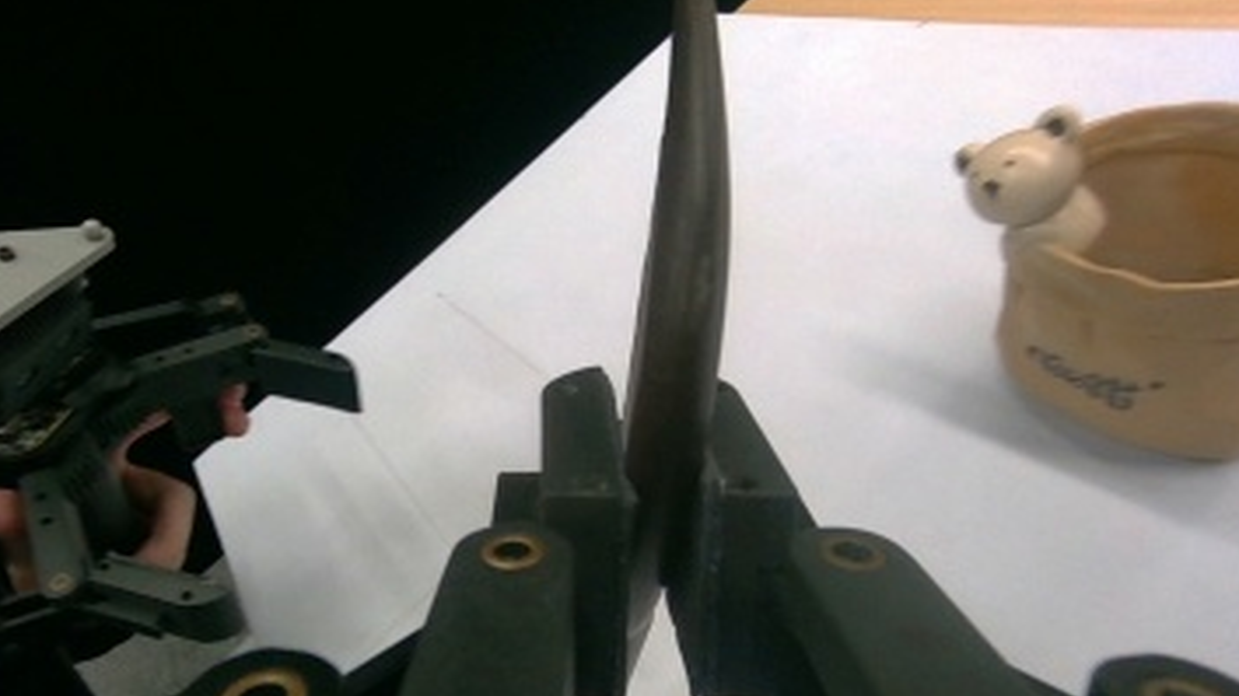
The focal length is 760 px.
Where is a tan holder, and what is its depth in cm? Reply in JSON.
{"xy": [1153, 323], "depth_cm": 19.2}
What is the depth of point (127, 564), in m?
0.218
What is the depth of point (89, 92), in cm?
85.8
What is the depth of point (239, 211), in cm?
100.4
